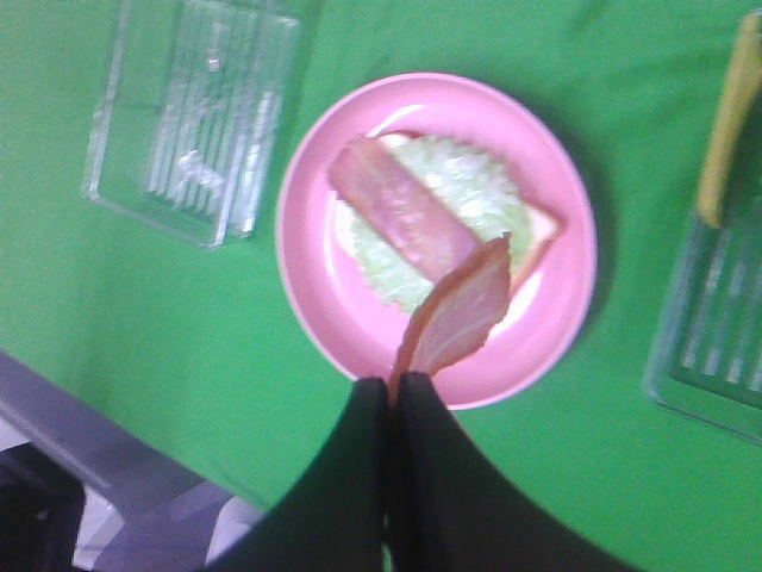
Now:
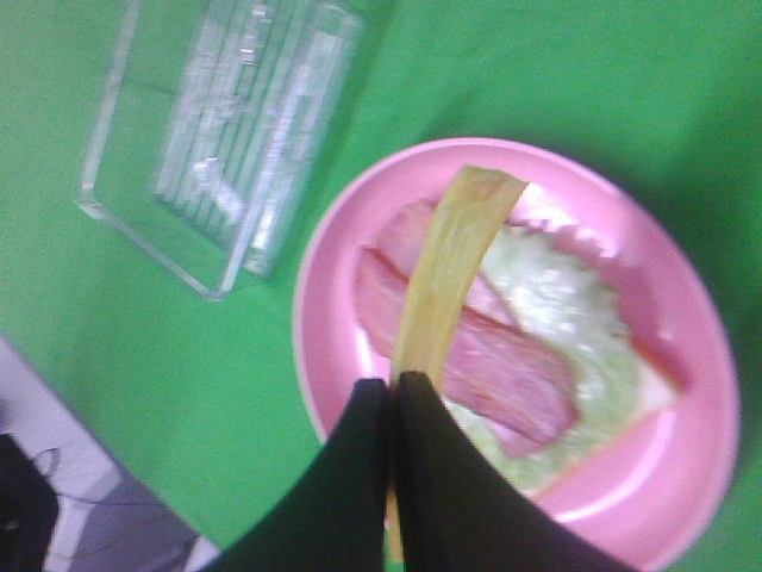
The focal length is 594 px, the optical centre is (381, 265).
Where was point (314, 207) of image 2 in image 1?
[281, 169]
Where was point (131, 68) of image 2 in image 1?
[119, 95]
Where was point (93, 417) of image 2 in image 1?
[111, 401]
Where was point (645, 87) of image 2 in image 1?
[503, 26]
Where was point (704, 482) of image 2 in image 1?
[585, 276]
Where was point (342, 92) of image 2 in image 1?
[290, 76]
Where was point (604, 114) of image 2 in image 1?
[479, 50]
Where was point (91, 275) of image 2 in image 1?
[98, 276]
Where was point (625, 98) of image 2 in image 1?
[491, 36]
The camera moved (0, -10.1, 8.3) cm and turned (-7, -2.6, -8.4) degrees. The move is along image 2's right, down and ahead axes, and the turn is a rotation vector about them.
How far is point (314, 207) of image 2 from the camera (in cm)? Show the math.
In image 1: (281, 169)
Lens distortion: small
Corrected for the turn = (281, 169) rotated by (7, 2.6, 8.4) degrees = (327, 82)
Disparity in y = 82 - 207 = -125 px
Pixels from centre = 82 - 265 = -183 px
Depth = (focal length * move down - pixels from centre * move ahead) / disparity = (594 * (-10.1) - (-183) * 8.3) / (-125) = (-5999.4 - (-1518.9)) / (-125) = -4480.5 / (-125) = 35.8 cm
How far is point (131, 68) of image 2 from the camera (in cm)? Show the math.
In image 1: (119, 95)
Lens distortion: small
Corrected for the turn = (119, 95) rotated by (7, 2.6, 8.4) degrees = (173, -19)
Disparity in y = -19 - 68 = -87 px
Pixels from centre = -19 - 265 = -284 px
Depth = (focal length * move down - pixels from centre * move ahead) / disparity = (594 * (-10.1) - (-284) * 8.3) / (-87) = (-5999.4 - (-2357.2)) / (-87) = -3642.2 / (-87) = 41.9 cm
